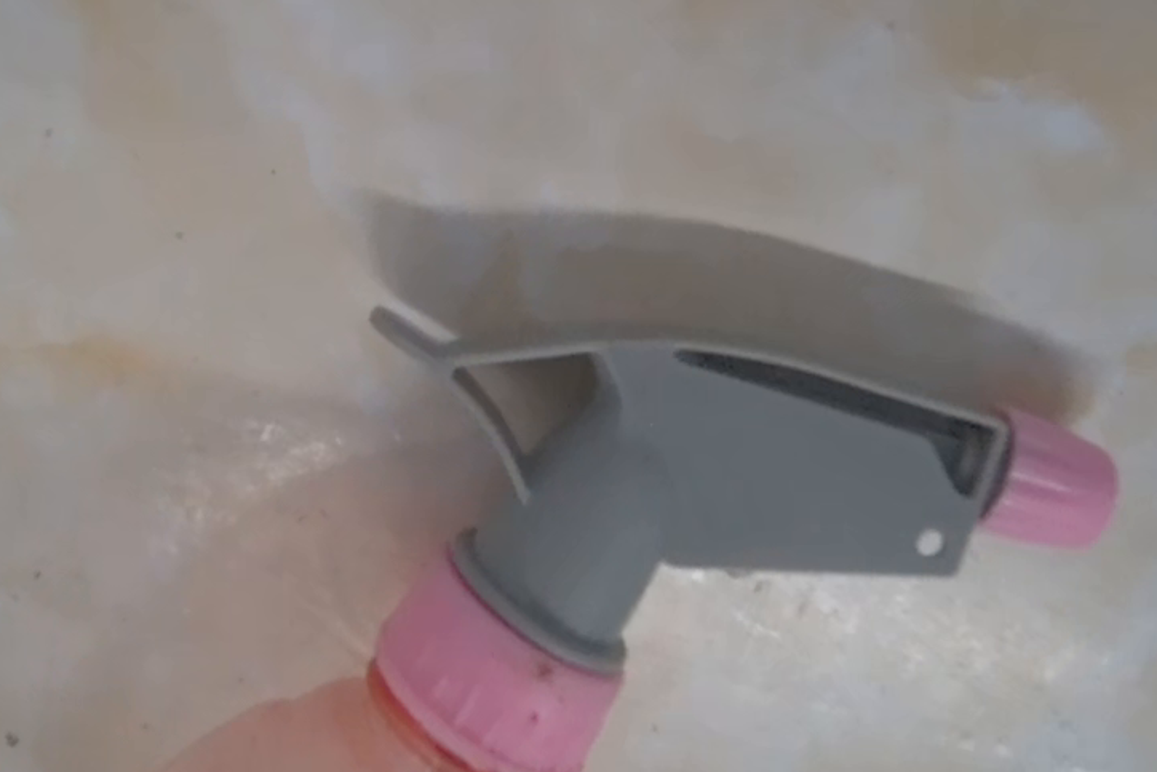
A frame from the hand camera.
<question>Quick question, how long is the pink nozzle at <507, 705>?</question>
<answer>roughly 3.0cm</answer>
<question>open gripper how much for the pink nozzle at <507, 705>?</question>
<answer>roughly 1.6cm</answer>
